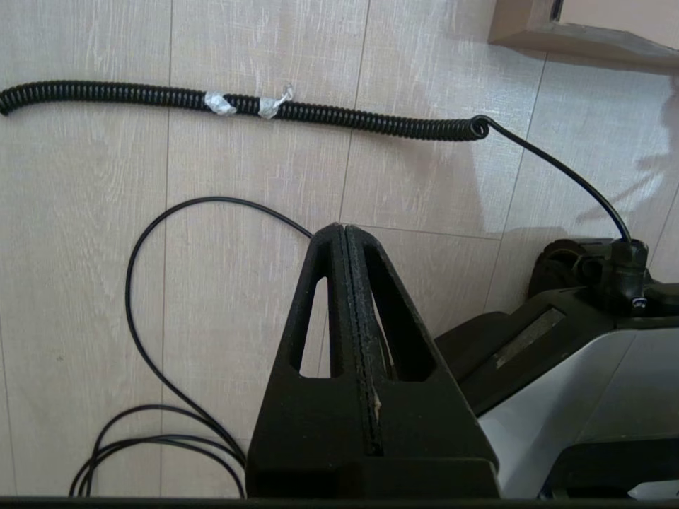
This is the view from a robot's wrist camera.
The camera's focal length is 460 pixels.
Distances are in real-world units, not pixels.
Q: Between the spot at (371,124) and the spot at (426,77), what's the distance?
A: 8.2 cm or so.
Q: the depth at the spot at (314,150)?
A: It's 53.9 cm away.
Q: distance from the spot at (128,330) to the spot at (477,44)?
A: The distance is about 55.5 cm.
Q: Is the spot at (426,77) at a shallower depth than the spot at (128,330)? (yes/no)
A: yes
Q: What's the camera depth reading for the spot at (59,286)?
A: It's 57.6 cm away.
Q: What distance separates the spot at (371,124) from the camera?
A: It's 50.7 cm away.
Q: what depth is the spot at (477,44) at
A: Roughly 50.9 cm.
